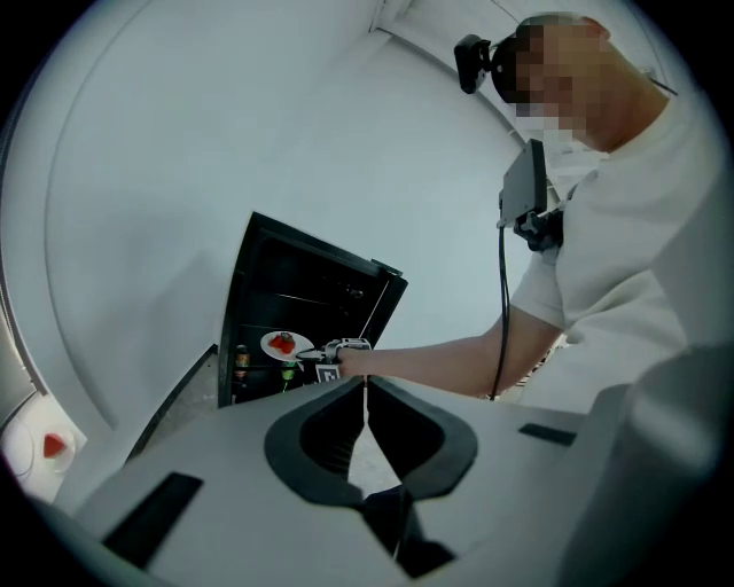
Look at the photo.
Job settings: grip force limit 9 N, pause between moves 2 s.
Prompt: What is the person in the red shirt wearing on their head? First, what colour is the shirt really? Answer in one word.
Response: White

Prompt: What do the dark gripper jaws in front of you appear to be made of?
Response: Black plastic or rubber

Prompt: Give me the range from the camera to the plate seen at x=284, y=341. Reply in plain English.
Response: Somewhere near 44.5 centimeters.

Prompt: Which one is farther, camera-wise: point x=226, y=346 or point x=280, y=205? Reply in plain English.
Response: Point x=280, y=205, by depth.

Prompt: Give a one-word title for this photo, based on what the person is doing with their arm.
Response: Reaching

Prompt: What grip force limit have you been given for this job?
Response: 9 N

